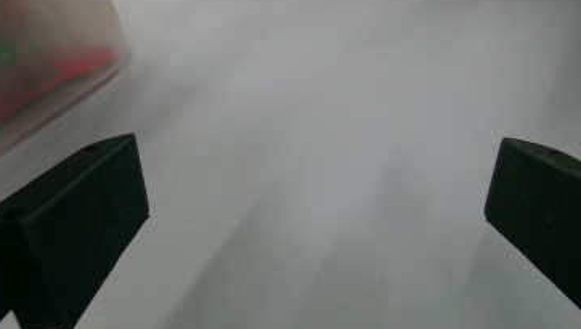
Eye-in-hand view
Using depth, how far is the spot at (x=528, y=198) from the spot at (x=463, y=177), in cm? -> Approximately 7.5 centimeters.
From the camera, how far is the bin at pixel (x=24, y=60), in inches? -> Approximately 5.5 inches.
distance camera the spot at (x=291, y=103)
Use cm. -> Approximately 16.7 centimeters.
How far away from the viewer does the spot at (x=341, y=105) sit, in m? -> Approximately 0.165 meters.
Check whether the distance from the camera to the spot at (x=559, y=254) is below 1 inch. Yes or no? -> No.
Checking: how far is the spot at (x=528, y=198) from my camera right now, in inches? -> Approximately 2.8 inches.
